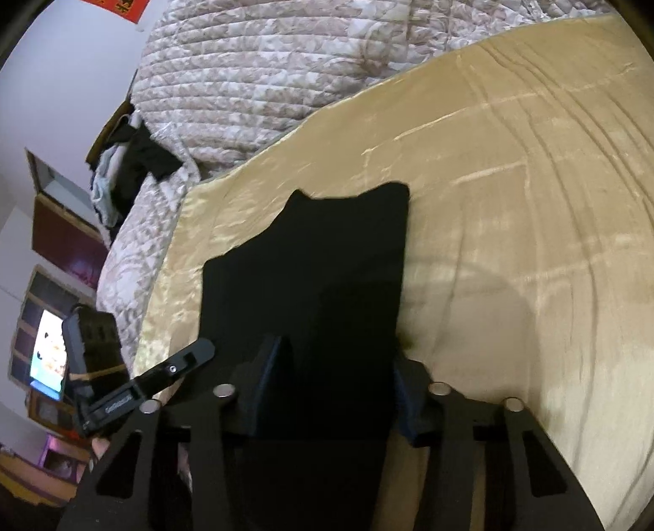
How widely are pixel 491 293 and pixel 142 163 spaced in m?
0.731

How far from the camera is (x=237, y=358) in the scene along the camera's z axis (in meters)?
0.166

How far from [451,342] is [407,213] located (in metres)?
0.078

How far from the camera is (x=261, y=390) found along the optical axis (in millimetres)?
76

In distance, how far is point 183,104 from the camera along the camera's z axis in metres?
0.432

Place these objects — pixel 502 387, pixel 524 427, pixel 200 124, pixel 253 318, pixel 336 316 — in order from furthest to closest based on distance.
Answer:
pixel 200 124 > pixel 253 318 > pixel 336 316 > pixel 502 387 > pixel 524 427

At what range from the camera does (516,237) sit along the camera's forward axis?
92 mm

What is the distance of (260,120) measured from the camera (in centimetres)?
42.7

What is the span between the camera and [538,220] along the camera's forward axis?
0.087 metres

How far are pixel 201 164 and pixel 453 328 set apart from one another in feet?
2.049

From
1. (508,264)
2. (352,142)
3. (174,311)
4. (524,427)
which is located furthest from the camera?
(174,311)

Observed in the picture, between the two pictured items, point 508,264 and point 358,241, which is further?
point 358,241

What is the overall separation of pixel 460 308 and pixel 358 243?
0.069 meters

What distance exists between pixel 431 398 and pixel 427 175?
13.0cm

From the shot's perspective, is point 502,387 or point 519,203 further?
point 519,203

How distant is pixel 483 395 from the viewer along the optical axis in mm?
72

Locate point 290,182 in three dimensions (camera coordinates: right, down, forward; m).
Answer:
(-0.044, -0.099, 0.296)

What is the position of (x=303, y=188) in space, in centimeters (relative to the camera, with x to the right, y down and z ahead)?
(-2.4, -7.9, 25.9)

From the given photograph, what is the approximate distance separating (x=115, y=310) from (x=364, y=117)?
56.9cm

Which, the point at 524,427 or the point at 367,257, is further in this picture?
the point at 367,257

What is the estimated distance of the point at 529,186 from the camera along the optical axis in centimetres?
9.6

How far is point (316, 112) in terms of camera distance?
1.167 feet

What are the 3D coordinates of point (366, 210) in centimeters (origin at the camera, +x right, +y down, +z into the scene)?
(2.5, -3.4, 15.8)
